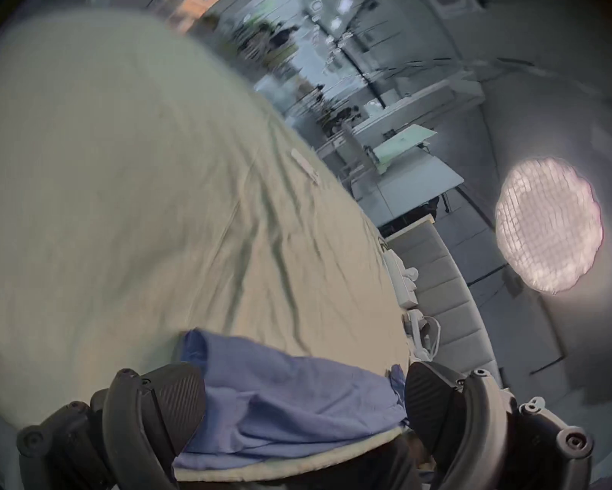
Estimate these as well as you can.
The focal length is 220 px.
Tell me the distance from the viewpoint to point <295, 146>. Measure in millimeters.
~757 mm

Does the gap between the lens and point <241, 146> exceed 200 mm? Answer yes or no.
Yes

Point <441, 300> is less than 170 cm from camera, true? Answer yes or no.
Yes

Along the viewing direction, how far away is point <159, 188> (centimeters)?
~19.9 cm

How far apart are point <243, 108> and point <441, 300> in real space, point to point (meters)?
~1.203 m

